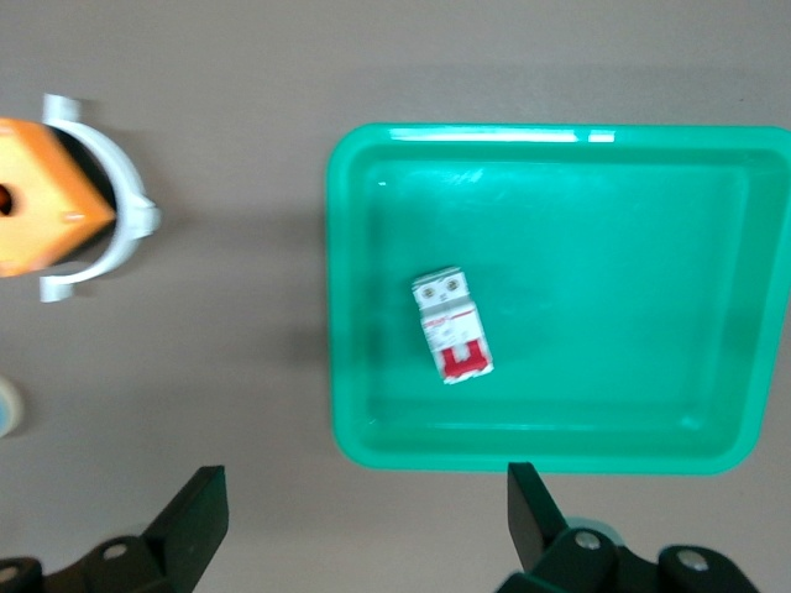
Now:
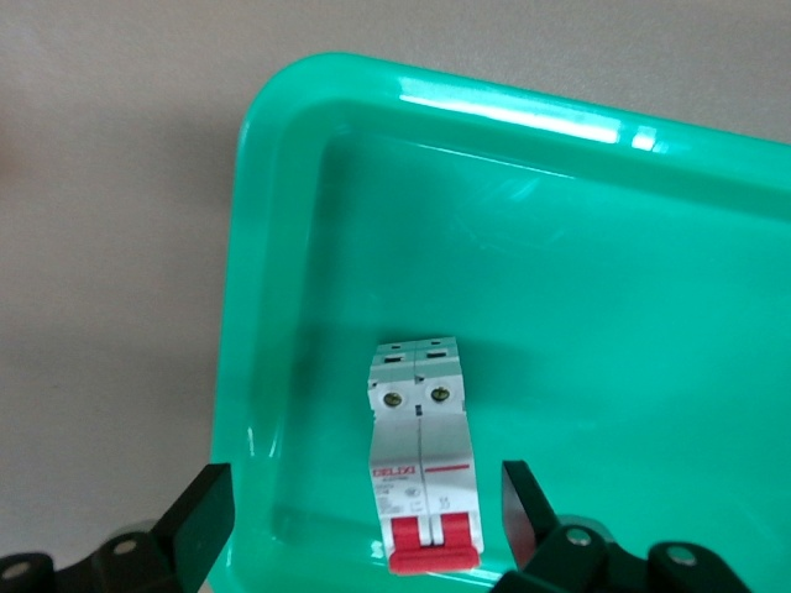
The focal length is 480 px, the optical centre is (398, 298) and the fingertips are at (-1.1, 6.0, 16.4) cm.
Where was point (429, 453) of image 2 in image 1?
[451, 310]
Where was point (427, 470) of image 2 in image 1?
[452, 317]
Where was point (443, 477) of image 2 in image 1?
[461, 320]
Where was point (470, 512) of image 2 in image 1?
[479, 338]
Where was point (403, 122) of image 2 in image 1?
[405, 151]
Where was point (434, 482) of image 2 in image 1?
[457, 324]
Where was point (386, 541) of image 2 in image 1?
[439, 365]
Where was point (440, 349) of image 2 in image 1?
[449, 269]
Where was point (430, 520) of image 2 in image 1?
[459, 347]
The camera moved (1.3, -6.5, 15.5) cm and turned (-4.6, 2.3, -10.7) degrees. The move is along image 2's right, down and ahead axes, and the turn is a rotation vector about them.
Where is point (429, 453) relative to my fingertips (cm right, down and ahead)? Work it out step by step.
In image 1: (451, 310)
Lens distortion: small
Corrected for the turn = (451, 310) rotated by (4.6, -2.3, 10.7) degrees = (432, 279)
Disparity in y = 279 - 453 = -174 px
Pixels from centre = 279 - 298 = -19 px
Depth = (focal length * move down - pixels from centre * move ahead) / disparity = (480 * (-6.5) - (-19) * 15.5) / (-174) = (-3120 - (-294.5)) / (-174) = -2825.5 / (-174) = 16.2 cm
Right of the camera = (x - centre x) * depth / focal length = (429 - 398) * 16.2 / 480 = 1.0 cm
Down from the camera = (y - centre y) * depth / focal length = (453 - 298) * 16.2 / 480 = 5.2 cm
Offset = (right, down, depth) - fingertips = (1.0, 5.2, 16.2) - (-1.1, 6.0, 16.4) = (2.1, -0.8, -0.2) cm
Between the fingers? maybe
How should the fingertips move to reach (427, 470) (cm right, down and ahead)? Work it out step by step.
In image 1: (452, 317)
Lens distortion: small
Corrected for the turn = (452, 317) rotated by (4.6, -2.3, 10.7) degrees = (432, 287)
Disparity in y = 287 - 470 = -183 px
Pixels from centre = 287 - 298 = -11 px
Depth = (focal length * move down - pixels from centre * move ahead) / disparity = (480 * (-6.5) - (-11) * 15.5) / (-183) = (-3120 - (-170.5)) / (-183) = -2949.5 / (-183) = 16.1 cm
Right of the camera = (x - centre x) * depth / focal length = (427 - 398) * 16.1 / 480 = 1.0 cm
Down from the camera = (y - centre y) * depth / focal length = (470 - 298) * 16.1 / 480 = 5.8 cm
Offset = (right, down, depth) - fingertips = (1.0, 5.8, 16.1) - (-1.1, 6.0, 16.4) = (2.1, -0.2, -0.3) cm
Between the fingers? maybe
